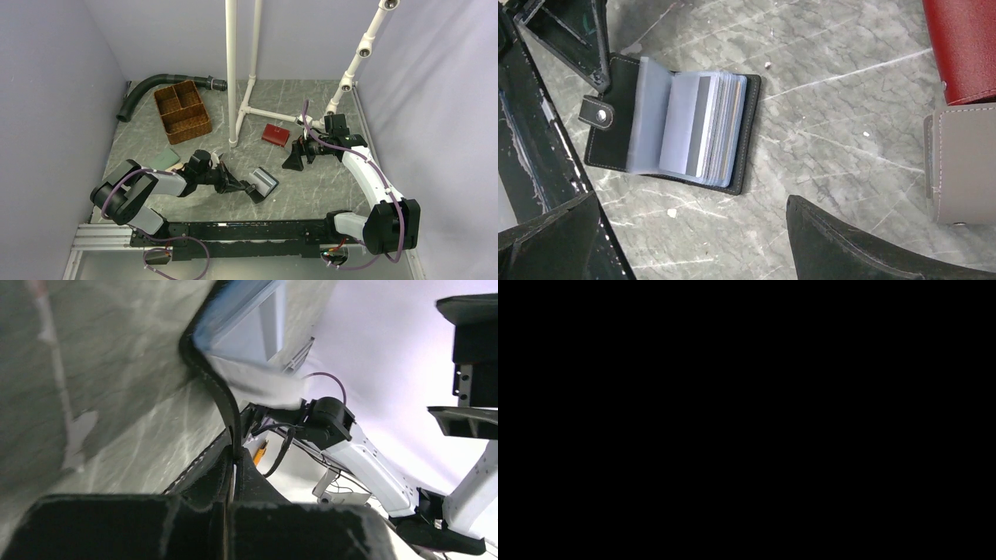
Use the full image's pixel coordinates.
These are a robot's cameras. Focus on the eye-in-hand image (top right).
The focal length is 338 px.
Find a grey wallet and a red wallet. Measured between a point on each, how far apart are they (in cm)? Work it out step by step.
Grey wallet: at (977, 161), depth ~ 19.5 cm
Red wallet: at (981, 29), depth ~ 20.4 cm
Difference in the image plane ~ 8.1 cm
Depth difference = 20.4 - 19.5 = 0.9 cm
Distance = sqrt(difference in the image plane**2 + depth difference**2) = sqrt(8.1**2 + 0.9**2) = 8.1 cm
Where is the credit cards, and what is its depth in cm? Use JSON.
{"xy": [710, 122], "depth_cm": 28.8}
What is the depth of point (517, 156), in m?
0.422
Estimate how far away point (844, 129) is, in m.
0.260
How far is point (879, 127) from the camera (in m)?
0.249
